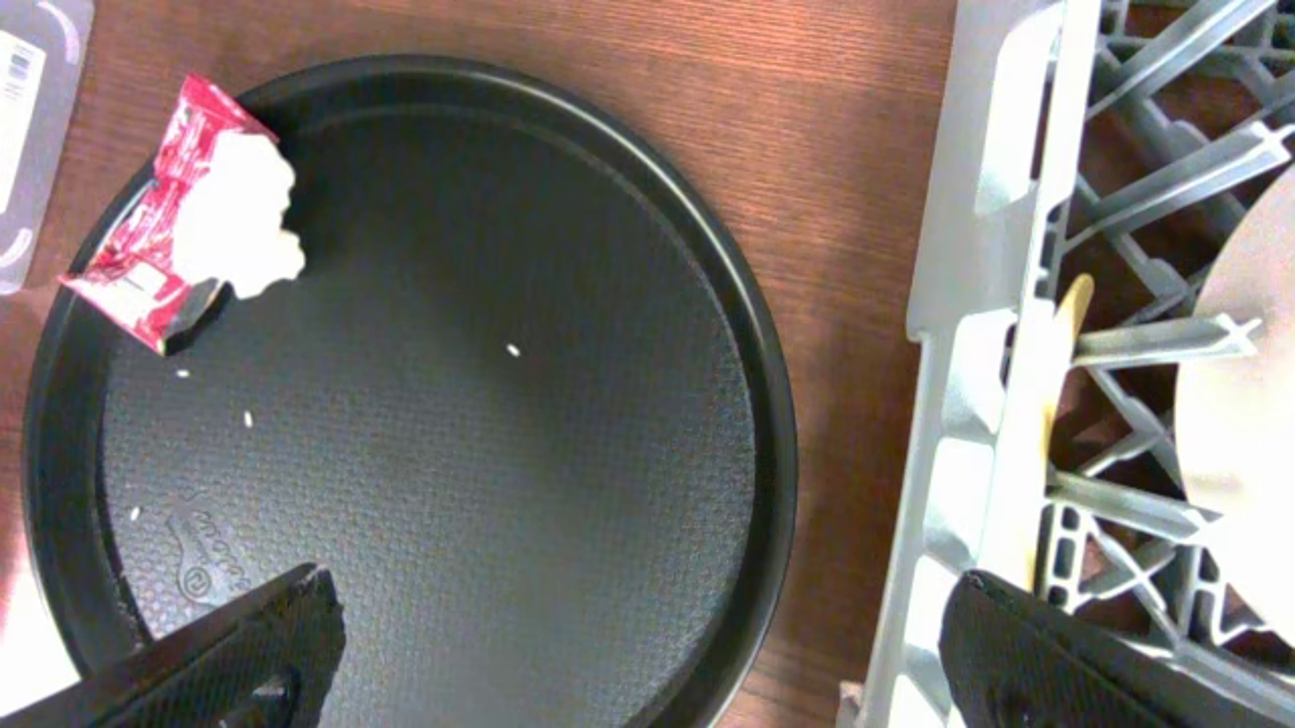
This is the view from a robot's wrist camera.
From end to end, how long is the white tissue scrap at column 235, row 245 in mm? No need to be exact. Tell me briefly.
Answer: Roughly 73 mm at its longest.
Quick one: depth of the red wrapper at column 154, row 304 in mm? No need to be exact. Answer in a sentence.
Answer: The red wrapper at column 154, row 304 sits about 307 mm away.
Distance, the red wrapper at column 154, row 304 to the white tissue scrap at column 235, row 245 in mm? No need to be exact. Answer in a sentence.
Answer: It comes to 59 mm.
